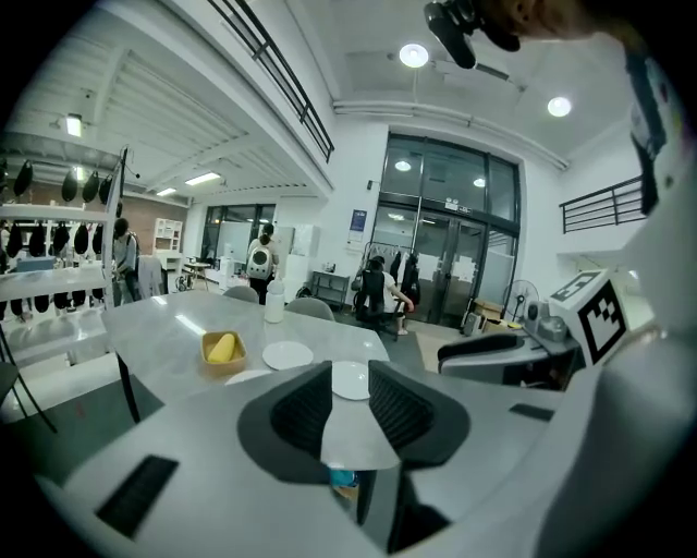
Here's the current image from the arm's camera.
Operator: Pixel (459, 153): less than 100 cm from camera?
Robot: No.
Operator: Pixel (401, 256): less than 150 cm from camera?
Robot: No.
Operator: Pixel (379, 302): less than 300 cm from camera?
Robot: Yes.
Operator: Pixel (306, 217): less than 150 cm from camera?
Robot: No.
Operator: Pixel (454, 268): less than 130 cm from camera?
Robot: No.
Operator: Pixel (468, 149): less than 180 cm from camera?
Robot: No.
